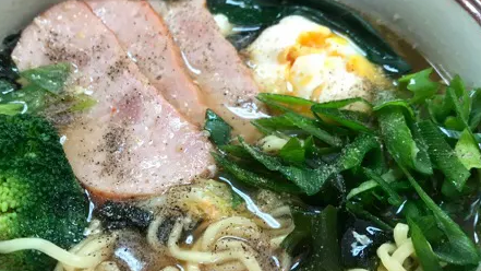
distance from camera to the poached egg at (311, 62)	301 mm
camera depth of the broccoli floret at (8, 189)	261 mm
the sliced chashu pork at (119, 112) to the poached egg at (311, 62) straight line	60 mm
